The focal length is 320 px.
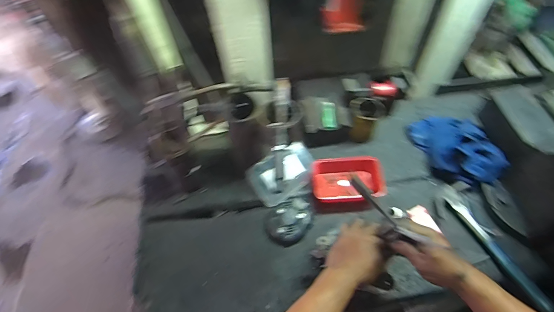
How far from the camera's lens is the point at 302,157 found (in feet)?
2.913

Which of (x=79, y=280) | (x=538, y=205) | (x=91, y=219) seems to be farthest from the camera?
(x=91, y=219)

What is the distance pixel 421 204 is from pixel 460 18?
0.586m

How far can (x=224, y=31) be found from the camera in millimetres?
878

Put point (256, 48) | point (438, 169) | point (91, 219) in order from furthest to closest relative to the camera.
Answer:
1. point (91, 219)
2. point (256, 48)
3. point (438, 169)

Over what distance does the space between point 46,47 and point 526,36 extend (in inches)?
102.63

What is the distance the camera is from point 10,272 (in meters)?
1.941

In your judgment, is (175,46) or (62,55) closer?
(175,46)

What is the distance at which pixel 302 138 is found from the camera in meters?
0.894

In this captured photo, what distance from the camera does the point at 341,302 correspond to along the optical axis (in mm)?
497

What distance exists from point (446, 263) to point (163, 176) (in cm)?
67.4

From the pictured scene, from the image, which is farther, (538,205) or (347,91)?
(347,91)

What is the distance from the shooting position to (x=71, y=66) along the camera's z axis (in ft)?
6.479

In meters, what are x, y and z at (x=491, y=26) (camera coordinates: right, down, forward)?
(0.778, -0.468, 1.105)

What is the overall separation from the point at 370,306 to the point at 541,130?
0.599 metres

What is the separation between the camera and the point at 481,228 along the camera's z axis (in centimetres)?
75.0

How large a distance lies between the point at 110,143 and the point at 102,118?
16.5 cm

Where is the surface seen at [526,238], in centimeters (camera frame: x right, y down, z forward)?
(59.3, 19.6, 70.2)

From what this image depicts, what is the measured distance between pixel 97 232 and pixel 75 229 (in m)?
0.110

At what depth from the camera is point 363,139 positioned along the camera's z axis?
2.957 feet

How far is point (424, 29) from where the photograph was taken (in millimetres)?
1329

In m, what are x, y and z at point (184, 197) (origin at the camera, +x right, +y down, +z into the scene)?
(-0.244, 0.112, 0.853)

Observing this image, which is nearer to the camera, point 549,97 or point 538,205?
point 538,205
